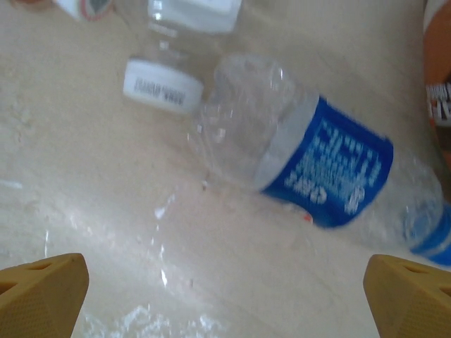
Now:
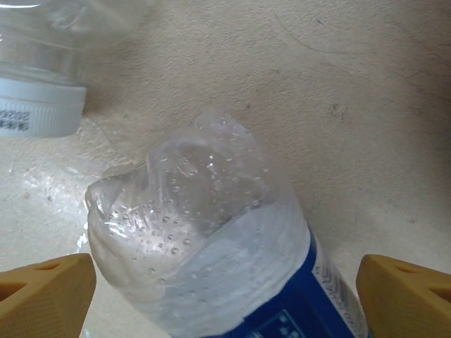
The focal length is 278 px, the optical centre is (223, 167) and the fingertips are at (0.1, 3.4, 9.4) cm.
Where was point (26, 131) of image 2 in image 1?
[181, 106]
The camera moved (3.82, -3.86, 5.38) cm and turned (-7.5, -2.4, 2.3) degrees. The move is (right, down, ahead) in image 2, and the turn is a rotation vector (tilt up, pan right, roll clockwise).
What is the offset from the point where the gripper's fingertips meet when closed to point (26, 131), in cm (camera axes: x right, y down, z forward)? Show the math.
Match in image 1: (181, 106)
Lens distortion: small
Corrected for the turn = (181, 106) rotated by (7.5, 2.4, -2.3) degrees = (188, 69)
Disparity in x = 188 - 26 = 162 px
Pixels from centre = 188 - 223 = -35 px
Depth = (focal length × move right - pixels from centre × move ahead) / disparity = (278 × 3.82 - (-35) × 5.38) / 162 = (1061.96 - (-188.3)) / 162 = 1250.26 / 162 = 7.7 cm
Right of the camera = (x - centre x) × depth / focal length = (26 - 223) × 7.7 / 278 = -5.5 cm
Down from the camera = (y - centre y) × depth / focal length = (131 - 167) × 7.7 / 278 = -1.0 cm
From the fingertips = (right, down, depth) - fingertips = (-5.5, -1.0, 7.7) - (0.1, 3.4, 9.4) = (-5.6, -4.4, -1.7) cm
Between the fingers? no
